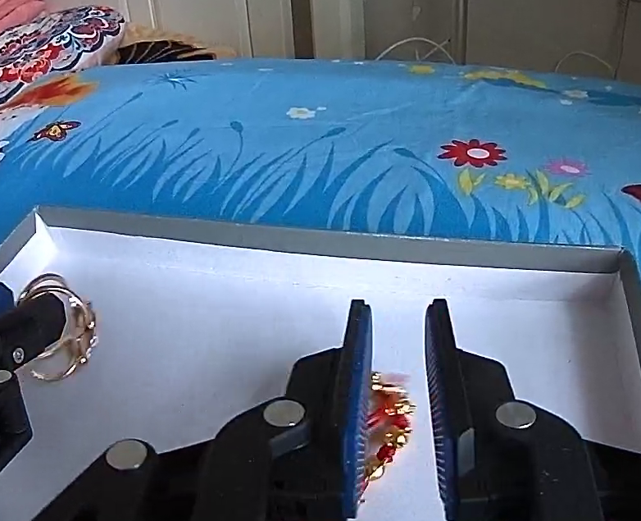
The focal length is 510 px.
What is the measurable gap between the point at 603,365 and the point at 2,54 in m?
0.876

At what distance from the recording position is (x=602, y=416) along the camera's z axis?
6.27 inches

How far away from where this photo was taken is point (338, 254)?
213mm

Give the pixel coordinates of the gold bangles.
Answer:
(87, 329)

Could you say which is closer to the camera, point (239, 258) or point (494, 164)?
point (239, 258)

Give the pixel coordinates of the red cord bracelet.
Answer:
(388,416)

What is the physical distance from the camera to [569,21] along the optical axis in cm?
59.1

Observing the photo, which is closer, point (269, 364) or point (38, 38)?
point (269, 364)

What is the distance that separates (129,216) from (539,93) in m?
0.304

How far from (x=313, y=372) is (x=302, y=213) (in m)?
0.183

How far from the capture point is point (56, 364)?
0.666 feet

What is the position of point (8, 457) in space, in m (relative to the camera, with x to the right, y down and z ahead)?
(-0.079, 0.051, 0.102)

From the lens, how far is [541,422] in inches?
2.91

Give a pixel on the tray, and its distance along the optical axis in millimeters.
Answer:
(310, 241), 214 millimeters

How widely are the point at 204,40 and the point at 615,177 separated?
2.656 feet

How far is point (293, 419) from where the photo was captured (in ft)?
0.265

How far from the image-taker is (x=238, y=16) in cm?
80.1

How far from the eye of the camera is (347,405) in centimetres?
8.6

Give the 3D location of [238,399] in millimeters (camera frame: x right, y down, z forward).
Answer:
(-32, 54, 189)

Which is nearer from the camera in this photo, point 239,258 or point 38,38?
point 239,258
